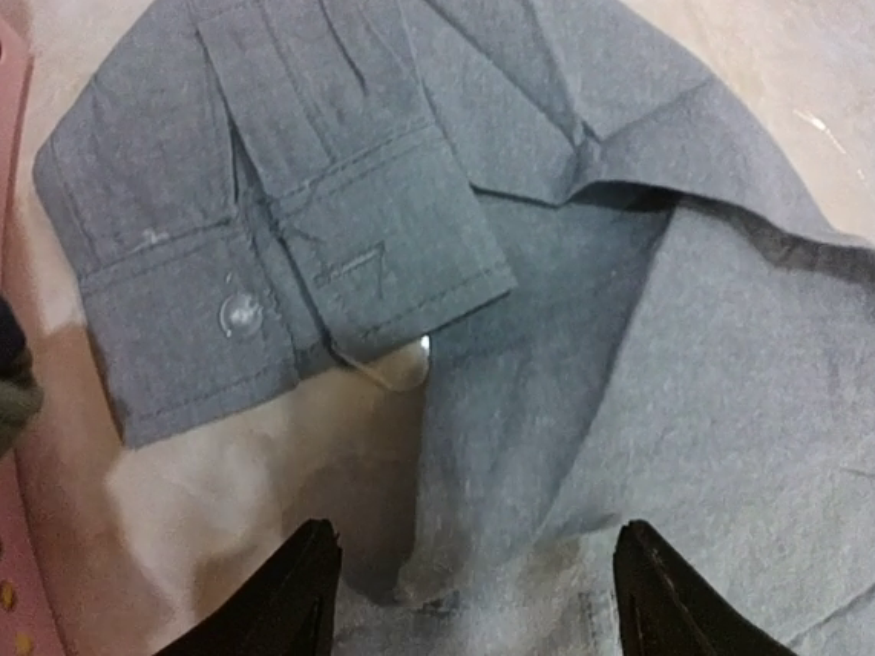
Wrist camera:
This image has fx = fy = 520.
Operator: Is the gap between the fingertips and the button @ column 241, row 314 smaller than 100mm?
Robot: yes
Operator: Left or right of the claw is the grey cloth @ column 371, row 135?
Robot: left
Operator: How far is it, along the gripper's heading, from the fingertips to the grey cloth @ column 371, row 135, in mm? Leave out the unit.
Robot: 84
Operator: Relative to the claw's center line in the wrist camera, how far up or down is the grey cloth @ column 371, row 135, in mm?
Robot: up: 64
